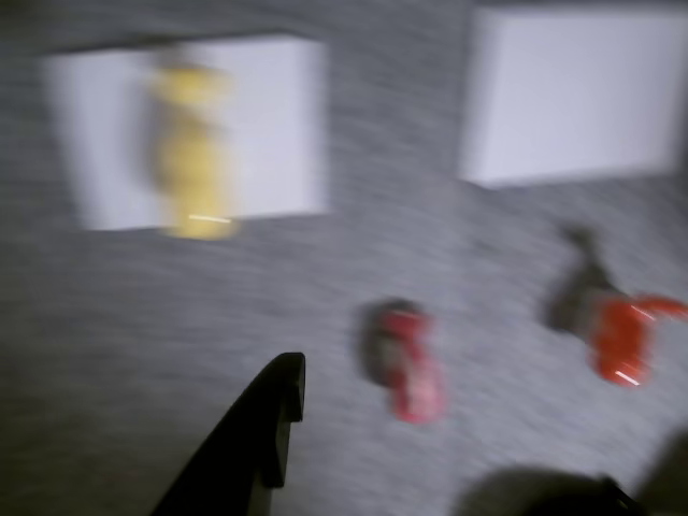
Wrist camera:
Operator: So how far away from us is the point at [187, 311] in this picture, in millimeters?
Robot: Around 212 mm
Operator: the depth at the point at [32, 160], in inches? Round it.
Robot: Around 7 in
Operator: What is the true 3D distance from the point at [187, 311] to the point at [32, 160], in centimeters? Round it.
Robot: Around 14 cm
